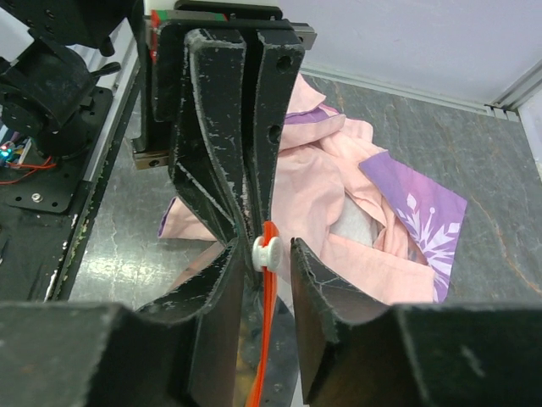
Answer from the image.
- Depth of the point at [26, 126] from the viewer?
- 0.333 m
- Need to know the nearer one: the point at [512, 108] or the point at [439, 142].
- The point at [439, 142]
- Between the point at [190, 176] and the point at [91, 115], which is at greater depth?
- The point at [91, 115]
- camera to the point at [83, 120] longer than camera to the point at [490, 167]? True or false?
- False
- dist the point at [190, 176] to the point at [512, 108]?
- 0.768 m
